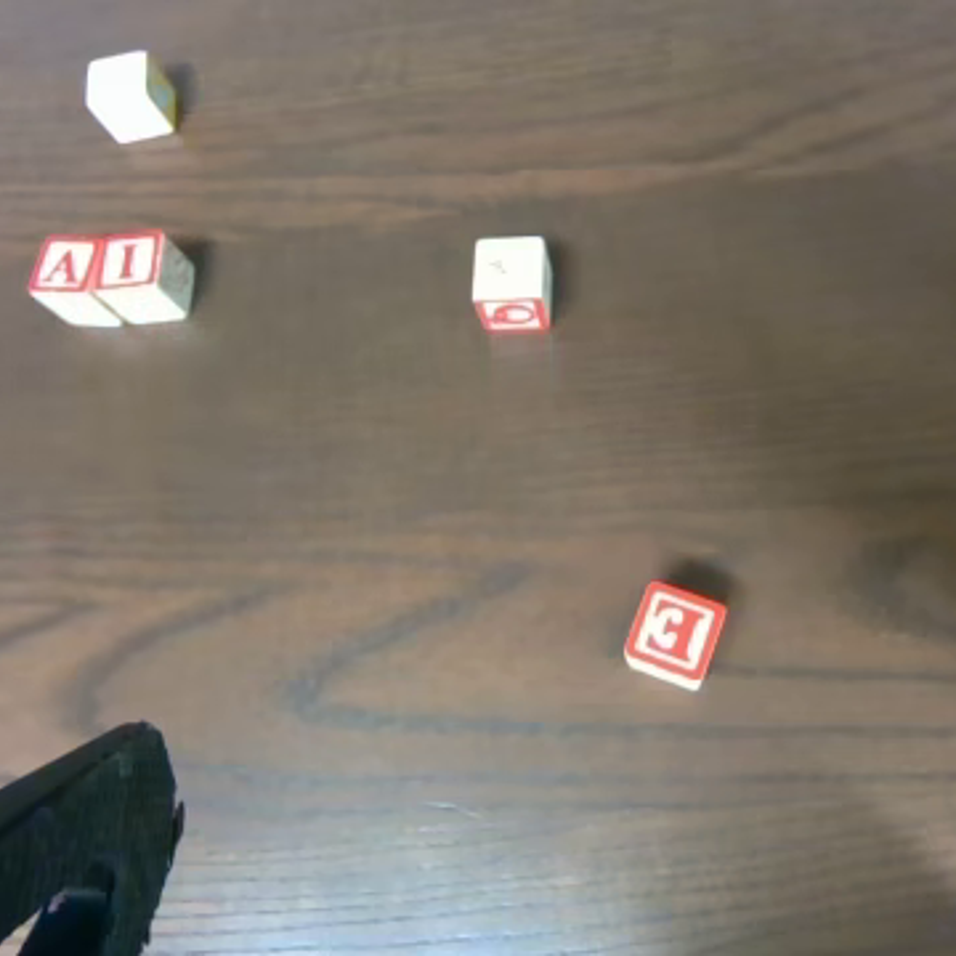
- the white block near <128, 91> width, estimated: 4 cm.
